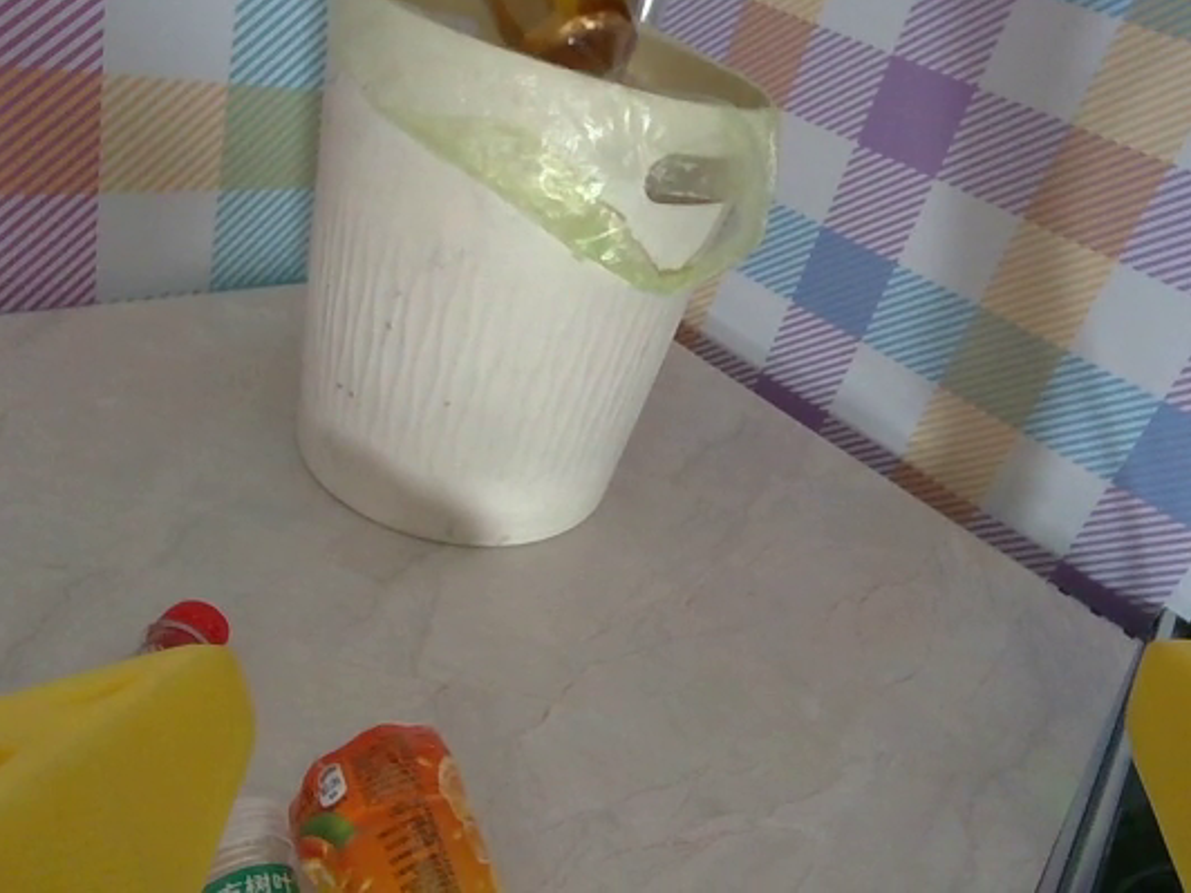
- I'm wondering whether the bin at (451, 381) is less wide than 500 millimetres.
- yep
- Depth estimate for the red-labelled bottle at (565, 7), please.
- 419 millimetres, roughly.
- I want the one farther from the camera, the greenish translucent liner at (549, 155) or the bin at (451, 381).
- I'd go with the bin.
